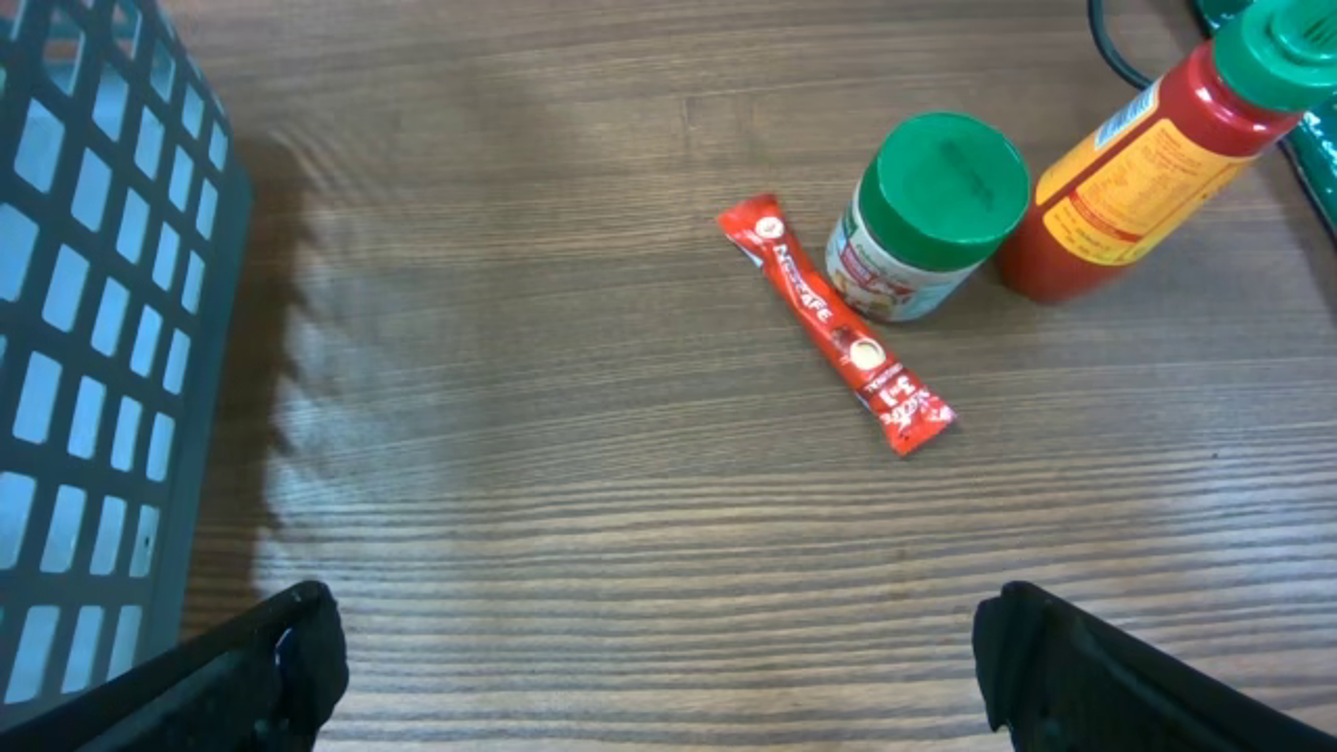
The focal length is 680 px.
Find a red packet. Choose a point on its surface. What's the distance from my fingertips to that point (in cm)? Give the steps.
Where the fingertips would meet: pixel (663, 618), depth ≈ 9.5 cm
Red packet: pixel (911, 410), depth ≈ 32.4 cm
Forward = object depth - fingertip depth = 32.4 - 9.5 = 22.9 cm
Right of the fingertips ≈ 11.7 cm
Down from the fingertips ≈ -1.8 cm
Distance = √(forward² + right² + down²) = √(22.9² + 11.7² + (-1.8)²) = 25.8 cm
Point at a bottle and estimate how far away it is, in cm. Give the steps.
Position in the image: (1120, 191)
Opposite edges: (1134, 98), (1213, 193)
Span in the image = √((1213 - 1134)² + (193 - 98)²) = 124 px
Actual span ≈ 4.8 cm
Distance = focal length × actual span / span in the image = 680 × 4.8 / 124 = 26.3 cm
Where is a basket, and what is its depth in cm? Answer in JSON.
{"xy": [122, 176], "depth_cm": 24.1}
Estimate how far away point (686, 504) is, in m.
0.320
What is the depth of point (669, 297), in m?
0.353
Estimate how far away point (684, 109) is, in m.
0.391
